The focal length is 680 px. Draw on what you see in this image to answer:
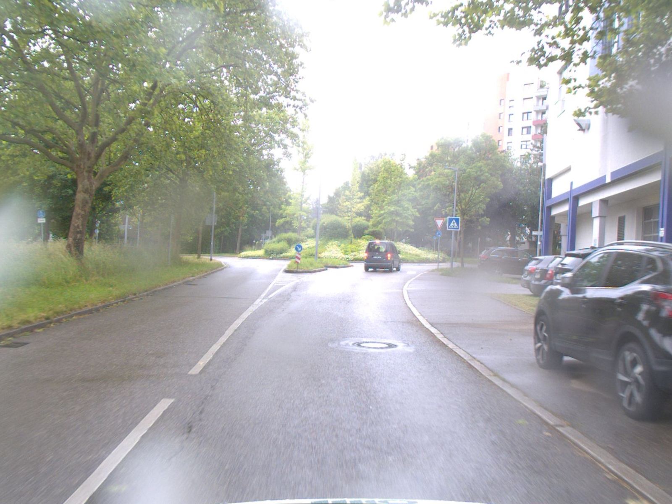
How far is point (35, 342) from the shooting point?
1059cm

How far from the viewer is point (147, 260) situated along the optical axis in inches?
1180

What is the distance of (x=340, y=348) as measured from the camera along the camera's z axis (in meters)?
10.8

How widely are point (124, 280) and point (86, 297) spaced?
6.52m

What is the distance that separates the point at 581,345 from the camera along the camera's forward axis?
25.7 feet

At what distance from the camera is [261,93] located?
21.0m

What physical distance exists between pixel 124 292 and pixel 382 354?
10473mm

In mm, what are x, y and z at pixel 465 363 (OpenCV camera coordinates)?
(1790, 1469, 9419)

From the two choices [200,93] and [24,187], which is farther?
[24,187]

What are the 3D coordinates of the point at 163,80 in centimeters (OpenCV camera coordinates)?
(-338, -321, 1322)

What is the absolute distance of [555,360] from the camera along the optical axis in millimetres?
8690

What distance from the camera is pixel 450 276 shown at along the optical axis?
129 feet

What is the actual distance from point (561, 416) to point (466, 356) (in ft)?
12.4

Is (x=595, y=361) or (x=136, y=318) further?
(x=136, y=318)

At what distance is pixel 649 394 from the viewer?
5.88 m

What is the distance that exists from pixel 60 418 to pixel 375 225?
64.9 meters

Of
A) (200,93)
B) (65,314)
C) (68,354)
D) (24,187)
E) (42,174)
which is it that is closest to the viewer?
(68,354)

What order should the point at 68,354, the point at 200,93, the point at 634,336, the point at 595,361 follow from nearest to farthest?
the point at 634,336
the point at 595,361
the point at 68,354
the point at 200,93

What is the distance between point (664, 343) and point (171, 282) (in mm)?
20463

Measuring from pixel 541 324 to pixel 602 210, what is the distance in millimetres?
27419

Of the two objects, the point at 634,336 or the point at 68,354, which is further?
the point at 68,354

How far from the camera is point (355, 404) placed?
22.1ft

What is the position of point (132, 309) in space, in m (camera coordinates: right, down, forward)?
(-4.89, 1.32, 16.23)
